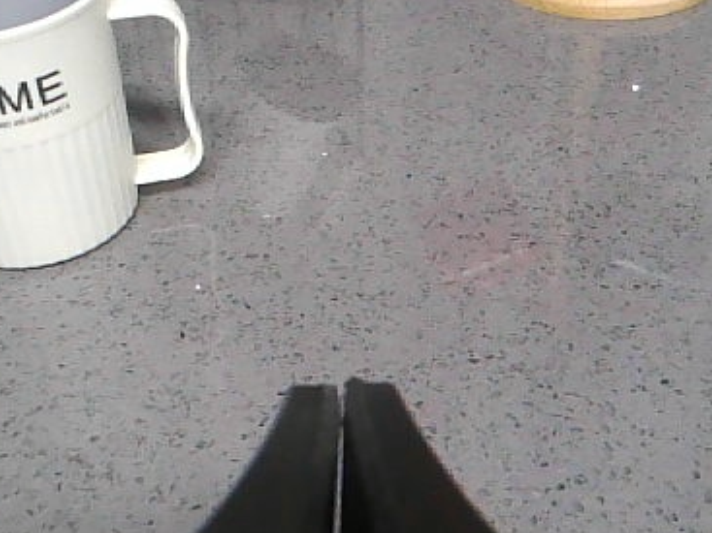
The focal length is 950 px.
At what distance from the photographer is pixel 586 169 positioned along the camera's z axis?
401 mm

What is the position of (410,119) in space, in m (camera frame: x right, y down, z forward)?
(0.025, -0.068, 0.435)

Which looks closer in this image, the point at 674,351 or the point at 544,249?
the point at 674,351

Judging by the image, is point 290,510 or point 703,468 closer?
point 290,510

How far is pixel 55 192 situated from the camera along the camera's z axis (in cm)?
34.1

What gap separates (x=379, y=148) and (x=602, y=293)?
124 millimetres

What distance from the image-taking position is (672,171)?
0.399m

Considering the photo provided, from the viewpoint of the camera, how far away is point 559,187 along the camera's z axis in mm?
392

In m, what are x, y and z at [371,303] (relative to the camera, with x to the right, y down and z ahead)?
(0.005, 0.013, 0.340)

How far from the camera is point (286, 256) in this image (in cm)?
36.2

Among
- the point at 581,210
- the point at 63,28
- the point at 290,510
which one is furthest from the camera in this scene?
the point at 581,210

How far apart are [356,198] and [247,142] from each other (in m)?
0.065

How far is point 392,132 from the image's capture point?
0.427 meters

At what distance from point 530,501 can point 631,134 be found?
0.203 metres

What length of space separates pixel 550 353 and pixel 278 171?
14.6 centimetres

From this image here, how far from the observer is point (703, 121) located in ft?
1.406

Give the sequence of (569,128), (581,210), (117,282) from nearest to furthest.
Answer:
(117,282) → (581,210) → (569,128)

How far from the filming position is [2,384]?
0.315 meters

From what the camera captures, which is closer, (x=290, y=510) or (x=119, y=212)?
(x=290, y=510)

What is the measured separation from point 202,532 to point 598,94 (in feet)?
1.317

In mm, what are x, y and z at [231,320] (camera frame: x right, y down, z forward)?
(-44, 19, 336)

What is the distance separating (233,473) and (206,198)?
14.0 centimetres

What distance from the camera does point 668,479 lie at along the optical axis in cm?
28.2
